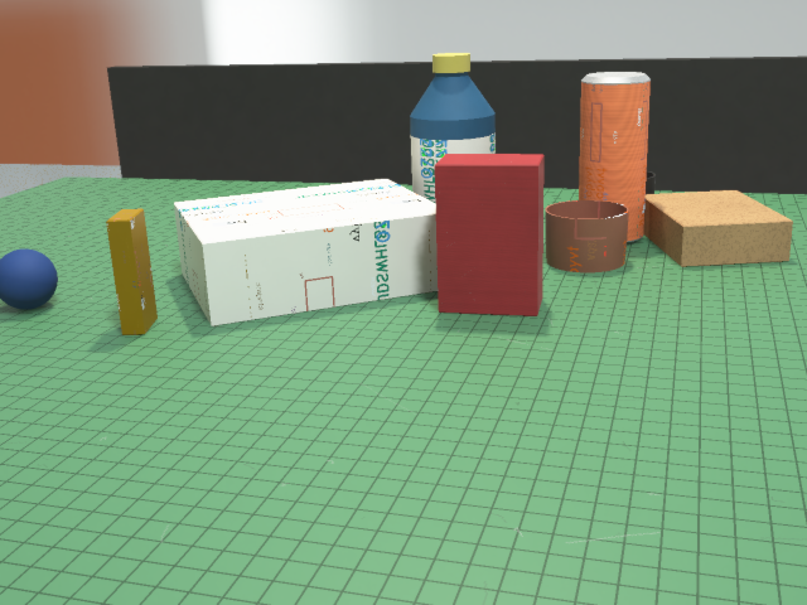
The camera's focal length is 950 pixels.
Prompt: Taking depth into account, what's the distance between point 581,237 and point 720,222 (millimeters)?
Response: about 105 millimetres

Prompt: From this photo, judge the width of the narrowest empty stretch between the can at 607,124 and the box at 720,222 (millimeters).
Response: about 4 millimetres

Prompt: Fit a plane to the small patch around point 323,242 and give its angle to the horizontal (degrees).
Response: about 90 degrees

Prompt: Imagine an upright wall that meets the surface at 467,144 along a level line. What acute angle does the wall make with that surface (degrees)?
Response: about 0 degrees

